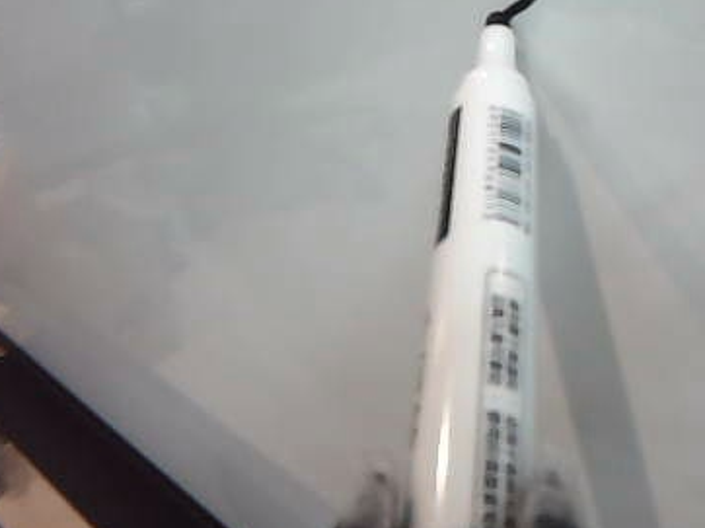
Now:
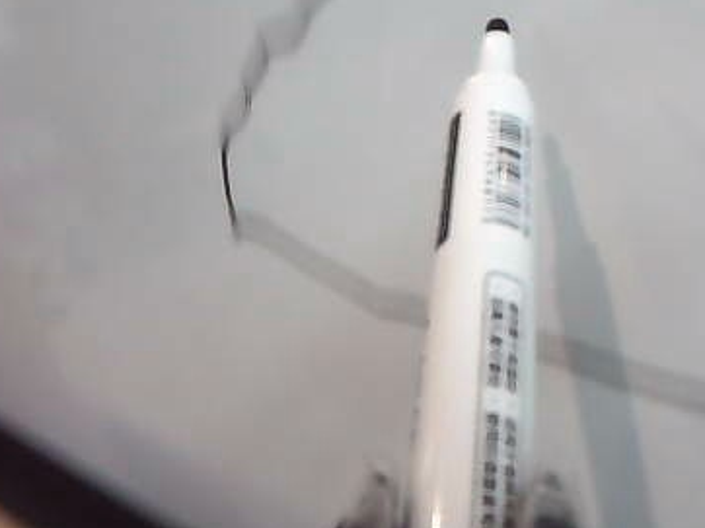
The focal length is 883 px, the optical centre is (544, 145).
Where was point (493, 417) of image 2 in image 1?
moved
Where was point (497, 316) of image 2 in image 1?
moved
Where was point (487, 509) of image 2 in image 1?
moved
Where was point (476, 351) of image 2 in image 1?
moved
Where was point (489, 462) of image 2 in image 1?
moved
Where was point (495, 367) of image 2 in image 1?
moved
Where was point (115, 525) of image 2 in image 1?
out of view
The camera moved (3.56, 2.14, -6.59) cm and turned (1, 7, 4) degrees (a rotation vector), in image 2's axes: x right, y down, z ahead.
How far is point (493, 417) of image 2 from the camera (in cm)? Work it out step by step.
In image 1: it moved, so can't triangulate
Estimated depth ≈ 10.6 cm
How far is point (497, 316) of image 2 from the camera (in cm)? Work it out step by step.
In image 1: it moved, so can't triangulate
Estimated depth ≈ 11.6 cm
